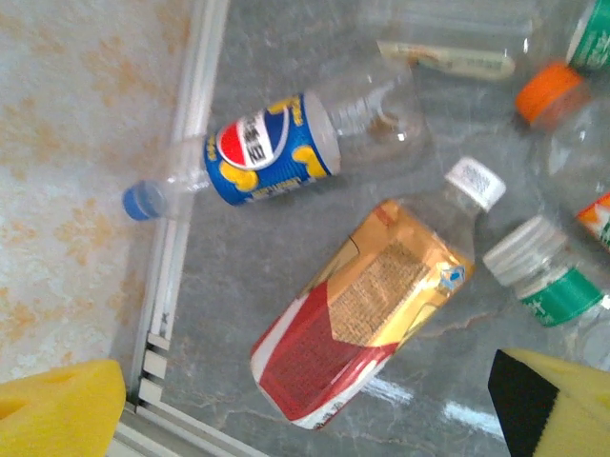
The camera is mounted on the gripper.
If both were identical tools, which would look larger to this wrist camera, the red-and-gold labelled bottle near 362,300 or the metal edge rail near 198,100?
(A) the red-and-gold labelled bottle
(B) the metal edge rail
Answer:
A
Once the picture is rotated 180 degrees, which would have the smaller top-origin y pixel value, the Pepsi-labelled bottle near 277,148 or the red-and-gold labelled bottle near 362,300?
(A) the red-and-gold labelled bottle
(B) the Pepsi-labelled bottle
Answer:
A
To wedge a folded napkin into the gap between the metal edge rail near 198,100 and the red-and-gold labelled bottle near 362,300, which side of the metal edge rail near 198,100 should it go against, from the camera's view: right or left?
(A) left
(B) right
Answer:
B
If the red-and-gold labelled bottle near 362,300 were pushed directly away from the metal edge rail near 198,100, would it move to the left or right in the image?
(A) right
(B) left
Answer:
A
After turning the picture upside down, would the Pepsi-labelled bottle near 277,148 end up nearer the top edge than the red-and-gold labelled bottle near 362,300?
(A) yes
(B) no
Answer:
B
